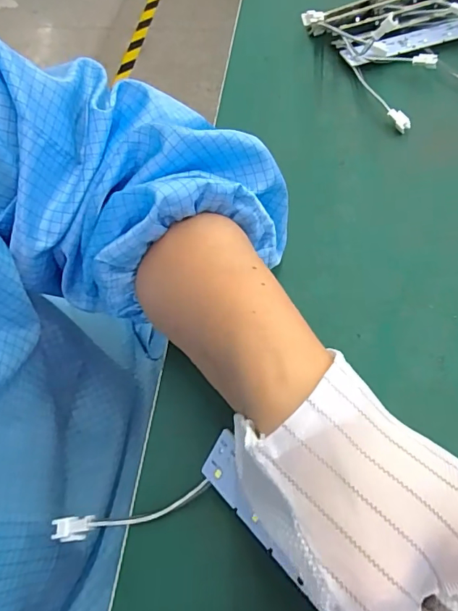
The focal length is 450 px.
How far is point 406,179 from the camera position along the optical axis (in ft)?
0.98

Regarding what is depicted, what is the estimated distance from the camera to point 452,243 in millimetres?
273

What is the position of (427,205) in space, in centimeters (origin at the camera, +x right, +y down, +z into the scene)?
(13.7, -7.0, 28.7)

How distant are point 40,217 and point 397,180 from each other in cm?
22.4

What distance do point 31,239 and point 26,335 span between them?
0.177 ft

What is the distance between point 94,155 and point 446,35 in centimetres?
32.7

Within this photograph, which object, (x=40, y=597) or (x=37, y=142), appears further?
(x=40, y=597)

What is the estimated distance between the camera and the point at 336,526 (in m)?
0.14

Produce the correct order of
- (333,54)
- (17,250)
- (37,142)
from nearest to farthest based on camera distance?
(37,142)
(17,250)
(333,54)

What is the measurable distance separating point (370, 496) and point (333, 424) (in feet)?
0.08

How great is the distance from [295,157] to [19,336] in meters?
0.21

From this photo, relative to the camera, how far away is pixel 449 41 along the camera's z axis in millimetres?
349

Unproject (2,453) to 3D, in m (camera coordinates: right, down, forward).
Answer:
(-0.107, 0.068, 0.255)

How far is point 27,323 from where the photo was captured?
256mm

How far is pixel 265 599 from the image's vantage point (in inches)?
8.60

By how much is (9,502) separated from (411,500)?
0.20 meters

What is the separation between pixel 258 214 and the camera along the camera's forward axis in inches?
9.40

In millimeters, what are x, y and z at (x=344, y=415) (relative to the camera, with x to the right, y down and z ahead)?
(40, 35, 153)

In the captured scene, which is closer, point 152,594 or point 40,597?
point 152,594

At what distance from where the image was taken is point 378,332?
256mm

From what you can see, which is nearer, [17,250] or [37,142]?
[37,142]

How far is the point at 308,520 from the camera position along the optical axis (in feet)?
0.48

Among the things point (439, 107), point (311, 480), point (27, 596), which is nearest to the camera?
point (311, 480)
